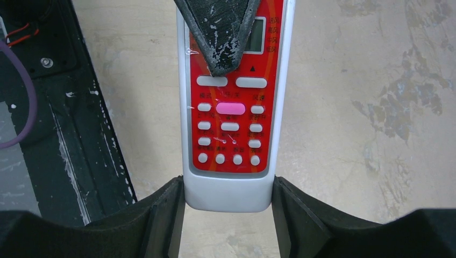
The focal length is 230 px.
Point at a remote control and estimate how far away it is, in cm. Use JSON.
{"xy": [231, 107], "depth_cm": 11.8}
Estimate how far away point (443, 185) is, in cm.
39.3
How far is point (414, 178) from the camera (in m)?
0.39
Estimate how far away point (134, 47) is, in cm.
33.8
